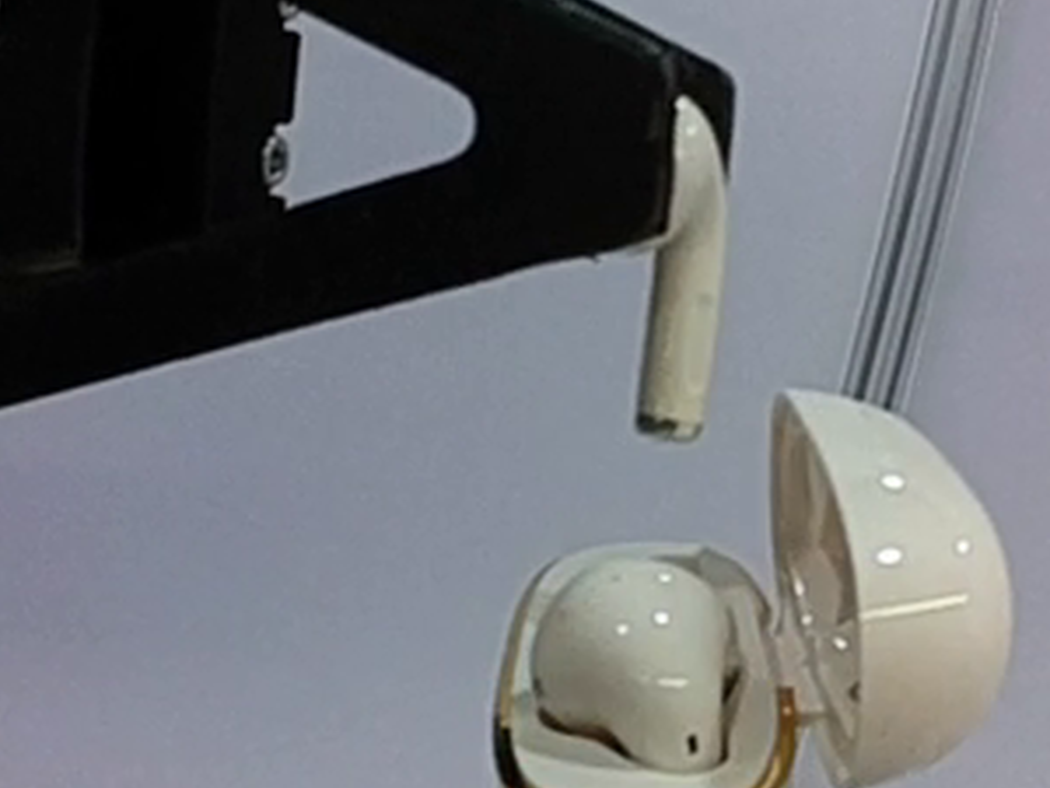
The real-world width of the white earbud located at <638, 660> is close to 14 mm.
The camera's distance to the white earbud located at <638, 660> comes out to 79 mm.
